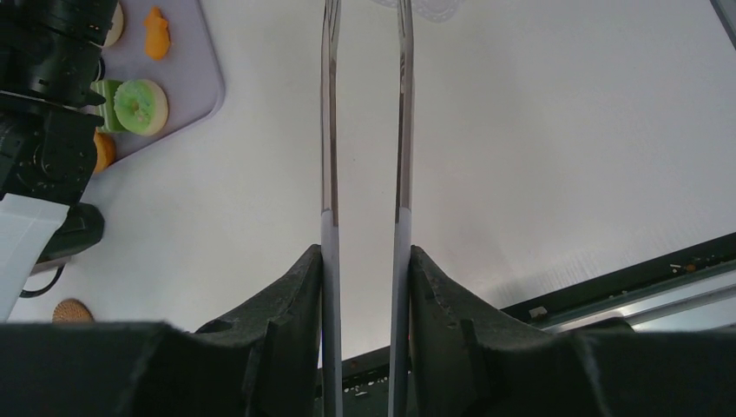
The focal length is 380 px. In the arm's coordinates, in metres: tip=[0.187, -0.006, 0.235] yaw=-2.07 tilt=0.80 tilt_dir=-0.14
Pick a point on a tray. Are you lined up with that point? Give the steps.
Tray: pixel (185, 73)
Going straight down, the gripper lands at: (449, 191)
Offset right in the picture ≈ -0.323 m
Offset up in the picture ≈ 0.133 m
Picture right, in the arm's axes = (cos(yaw), sin(yaw)) = (cos(-2.07), sin(-2.07)) = (-0.479, -0.878)
Picture up, in the arm's axes = (-sin(yaw), cos(yaw)) = (0.878, -0.479)
Move = offset right * picture right + offset up * picture up = -0.323 * (-0.479, -0.878) + 0.133 * (0.878, -0.479) = (0.271, 0.220) m
New position = tip + move = (0.187, -0.006) + (0.271, 0.220) = (0.458, 0.214) m
Distance to move = sqrt(0.271^2 + 0.220^2) = 0.349 m
Lined up (within 0.02 m)? 0.349 >= 0.02, so no
